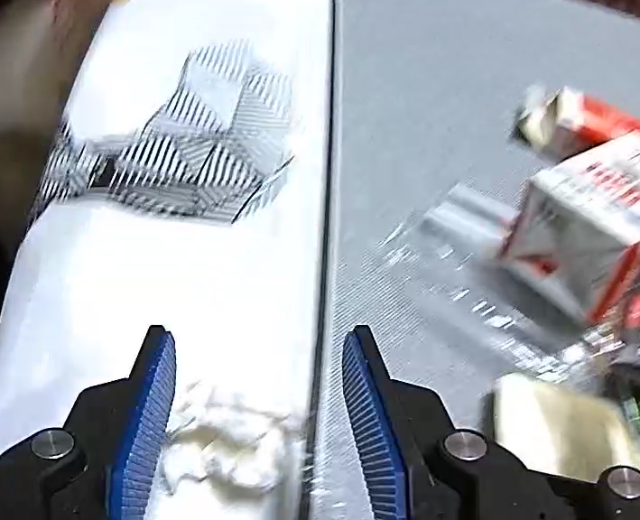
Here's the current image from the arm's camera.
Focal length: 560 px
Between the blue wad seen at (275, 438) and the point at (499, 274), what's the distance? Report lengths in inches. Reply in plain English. I can't find the blue wad in this picture.
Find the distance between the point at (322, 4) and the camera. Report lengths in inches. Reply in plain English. The point at (322, 4) sits about 12.8 inches away.
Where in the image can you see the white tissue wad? (225, 444)
